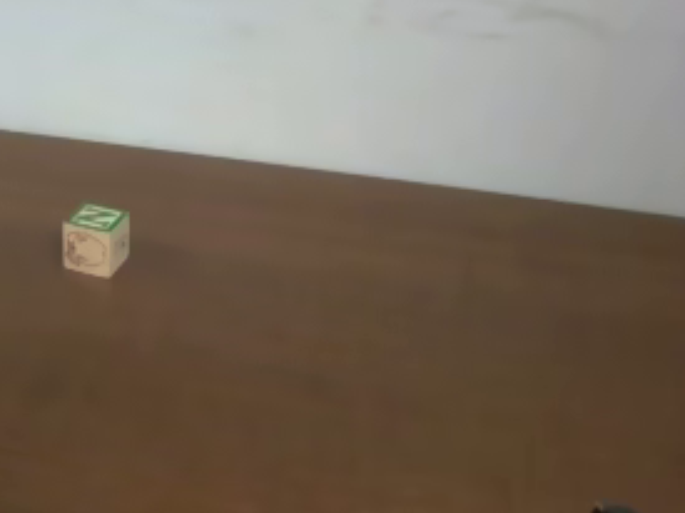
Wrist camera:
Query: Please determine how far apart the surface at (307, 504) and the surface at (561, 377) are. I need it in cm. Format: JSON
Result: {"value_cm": 17.0}
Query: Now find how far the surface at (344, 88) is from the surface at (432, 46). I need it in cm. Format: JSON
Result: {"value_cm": 6.7}
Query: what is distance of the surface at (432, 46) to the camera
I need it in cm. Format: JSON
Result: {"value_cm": 58.7}
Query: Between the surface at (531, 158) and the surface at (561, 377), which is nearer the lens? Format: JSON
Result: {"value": "surface at (561, 377)"}
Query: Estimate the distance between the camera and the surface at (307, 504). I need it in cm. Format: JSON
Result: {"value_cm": 33.3}
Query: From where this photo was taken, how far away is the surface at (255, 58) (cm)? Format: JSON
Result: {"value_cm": 59.2}
